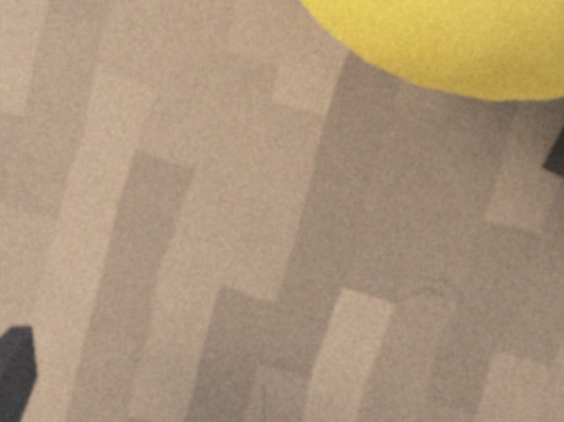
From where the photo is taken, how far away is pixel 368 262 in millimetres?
112

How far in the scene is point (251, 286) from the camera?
0.369 ft

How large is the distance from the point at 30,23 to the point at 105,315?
0.045 metres

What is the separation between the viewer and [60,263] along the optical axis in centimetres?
11.1

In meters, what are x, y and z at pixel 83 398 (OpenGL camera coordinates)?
(-0.031, -0.029, -0.116)

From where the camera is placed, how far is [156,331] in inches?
4.47

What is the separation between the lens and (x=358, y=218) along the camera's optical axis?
0.110 metres

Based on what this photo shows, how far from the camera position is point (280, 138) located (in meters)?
0.107

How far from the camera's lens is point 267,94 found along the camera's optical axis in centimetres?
10.6

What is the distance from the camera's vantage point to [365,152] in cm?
10.8

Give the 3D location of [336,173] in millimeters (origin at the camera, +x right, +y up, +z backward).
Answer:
(8, 6, -109)

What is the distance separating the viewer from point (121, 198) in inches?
4.29

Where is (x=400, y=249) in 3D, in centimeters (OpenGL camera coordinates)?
(1.8, -0.6, -11.2)
